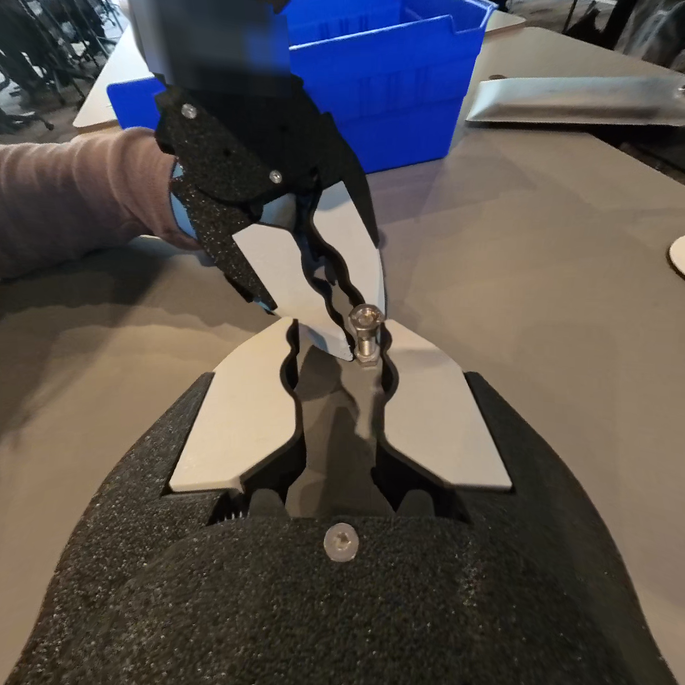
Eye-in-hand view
### The grey table at (520, 297) and the nut at (365, 357): which one is nearer to the camera?
the nut

### Q: distance between the blue bin at (388, 83) and the grey table at (520, 297)? Give it in mm.
197 mm

### Pick the nearer of the blue bin at (388, 83) and the bolt at (365, 330).
the bolt

### How much is the distance from the nut at (365, 357) to the bolt at (365, 330)? Give it in mm.
25 mm

### From where this photo was taken, how far away is the sleeve at (71, 199)? Give it in mm.
208 mm

### Camera distance of the surface at (115, 658)? Give it in mm.
37 mm

### Is the distance from the camera to the surface at (675, 142) smaller than the distance from the camera to the surface at (46, 492)?
no

### For this image, is the surface at (122, 85) less than 490 mm away from the camera?
yes

